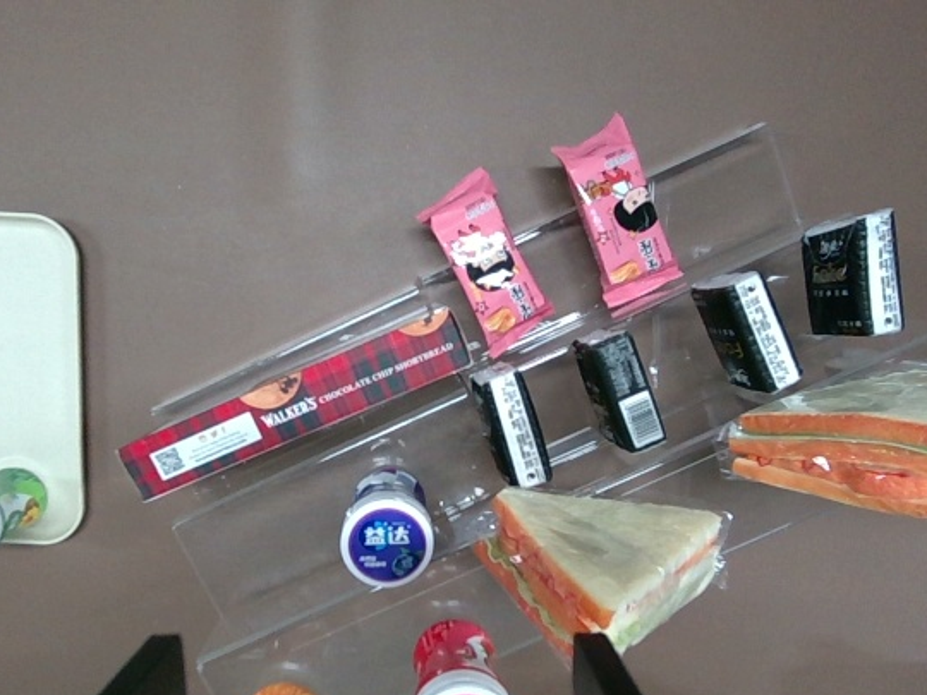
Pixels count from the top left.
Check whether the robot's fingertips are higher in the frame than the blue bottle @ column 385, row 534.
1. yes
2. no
2.

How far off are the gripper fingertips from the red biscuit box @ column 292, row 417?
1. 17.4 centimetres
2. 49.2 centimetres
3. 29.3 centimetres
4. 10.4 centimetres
3.

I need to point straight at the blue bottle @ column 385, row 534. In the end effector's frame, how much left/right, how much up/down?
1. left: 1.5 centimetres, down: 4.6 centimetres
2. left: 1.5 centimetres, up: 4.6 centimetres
1.

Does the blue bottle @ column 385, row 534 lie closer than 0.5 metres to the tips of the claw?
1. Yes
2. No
1.

